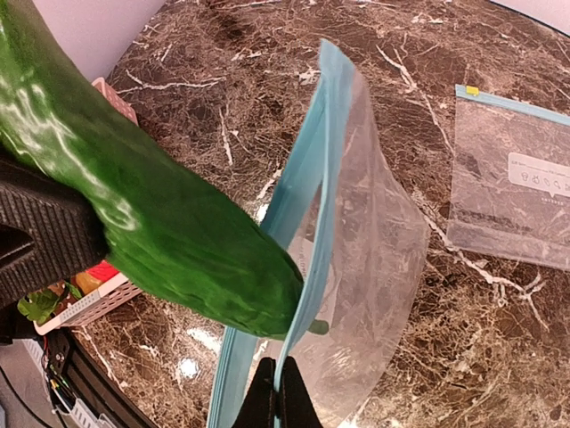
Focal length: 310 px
Which of the cucumber at pixel (x=161, y=205) and the surface at (x=508, y=89) is at the front, depth-wise? Format: JSON -> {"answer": "cucumber at pixel (x=161, y=205)"}
Which is nearer to us in this shot, the surface at (x=182, y=140) or the surface at (x=386, y=146)? Format: JSON -> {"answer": "surface at (x=386, y=146)"}
What is the depth value of the surface at (x=383, y=45)? [centimeters] Format: JSON -> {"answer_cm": 32.0}
